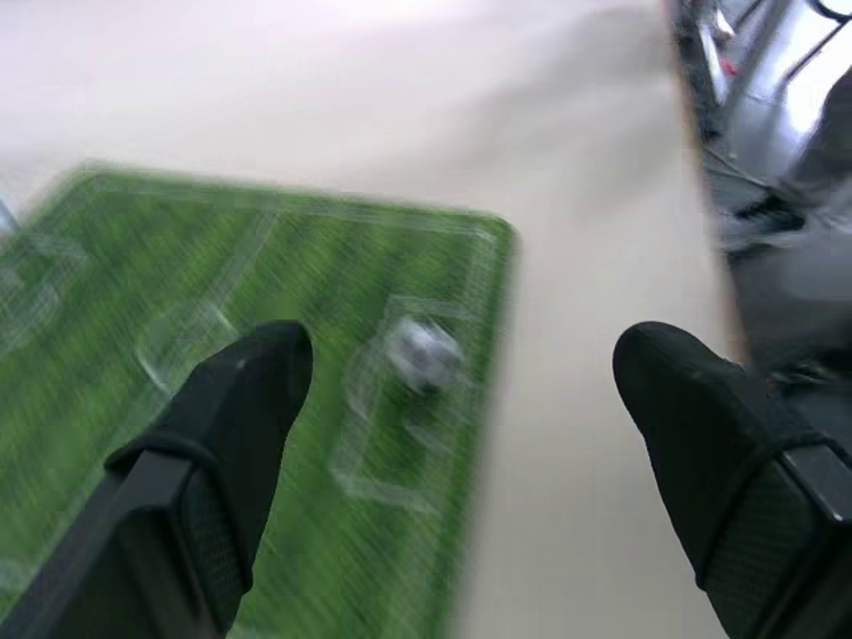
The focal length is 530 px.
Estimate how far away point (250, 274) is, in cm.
23.6
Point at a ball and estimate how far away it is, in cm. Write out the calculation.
Location: (422, 354)
Edges: (399, 378), (445, 332)
Span in pixels = √((445 - 399)² + (378 - 332)²) = 65 px
True span ≈ 2.5 cm
Distance from the camera = focal length × true span / span in pixels = 530 × 2.5 / 65 = 20.4 cm
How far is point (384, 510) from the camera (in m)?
0.16
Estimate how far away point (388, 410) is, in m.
0.18
